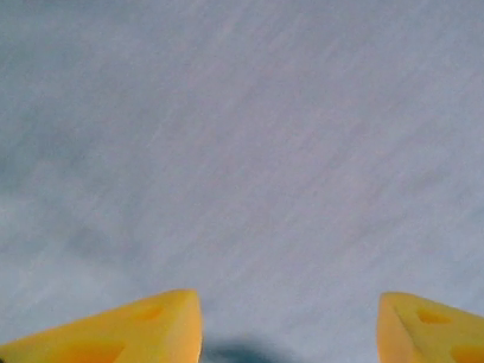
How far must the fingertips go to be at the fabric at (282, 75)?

6.2 in.

